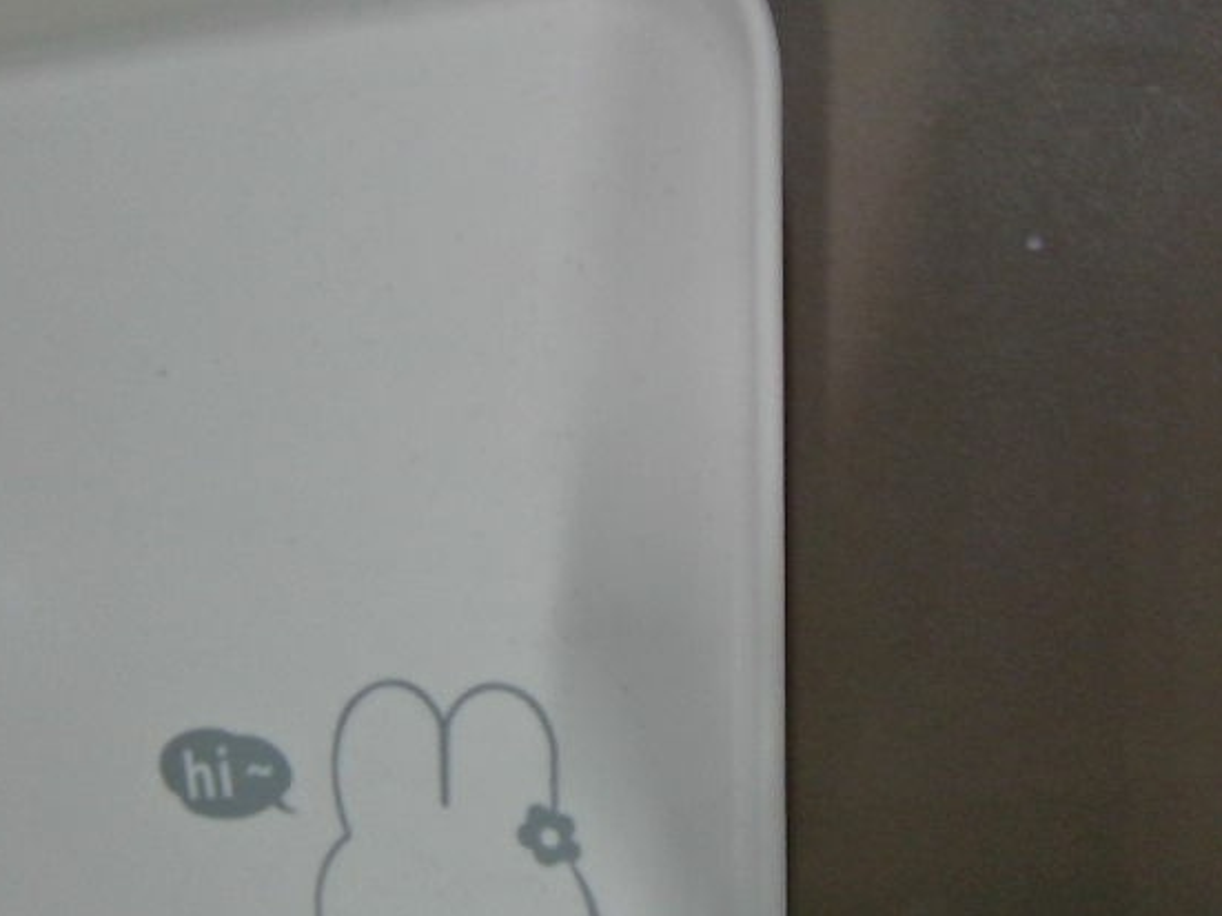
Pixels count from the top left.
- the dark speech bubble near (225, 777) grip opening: 0.6 in.
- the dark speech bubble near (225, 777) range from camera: 7.6 in.
